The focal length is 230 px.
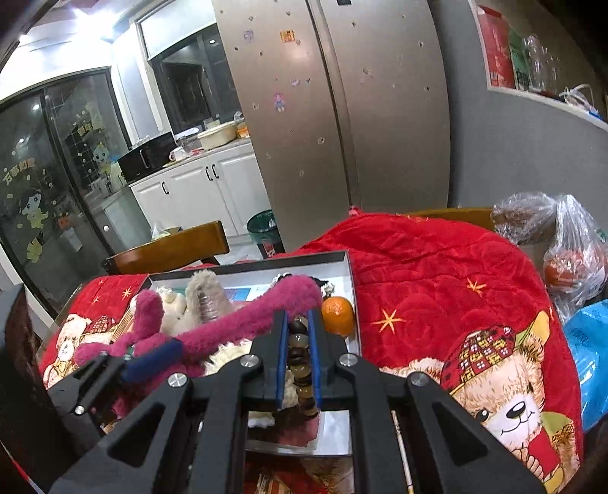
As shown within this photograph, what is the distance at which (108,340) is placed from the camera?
0.905ft

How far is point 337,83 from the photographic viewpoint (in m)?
0.740

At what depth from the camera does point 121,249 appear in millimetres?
1694

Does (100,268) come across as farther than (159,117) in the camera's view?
No

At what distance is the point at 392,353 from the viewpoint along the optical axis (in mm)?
191

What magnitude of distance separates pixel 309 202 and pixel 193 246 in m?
0.714

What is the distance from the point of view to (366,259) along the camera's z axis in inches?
11.42

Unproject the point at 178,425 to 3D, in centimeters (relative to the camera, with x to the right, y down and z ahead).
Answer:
(-3.5, 5.0, 4.7)

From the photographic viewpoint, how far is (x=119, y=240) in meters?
1.675

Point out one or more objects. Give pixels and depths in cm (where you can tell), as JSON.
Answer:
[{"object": "wooden bead string", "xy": [300, 364]}, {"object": "orange", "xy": [338, 315], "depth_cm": 20.0}, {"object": "red quilt", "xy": [437, 274], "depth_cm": 24.1}, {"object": "dark box", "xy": [344, 258], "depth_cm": 27.0}, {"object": "steel fridge", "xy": [334, 114], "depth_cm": 82.7}]

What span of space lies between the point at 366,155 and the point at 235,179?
93.8 centimetres

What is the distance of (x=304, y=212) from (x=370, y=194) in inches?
13.15

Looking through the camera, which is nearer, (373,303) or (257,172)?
(373,303)

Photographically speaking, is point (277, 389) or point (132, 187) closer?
point (277, 389)

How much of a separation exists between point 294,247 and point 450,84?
3.917 ft

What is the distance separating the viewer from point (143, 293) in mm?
179

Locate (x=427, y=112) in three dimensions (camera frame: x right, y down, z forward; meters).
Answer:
(0.542, -0.591, 0.734)

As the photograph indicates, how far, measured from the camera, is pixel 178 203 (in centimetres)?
168.1
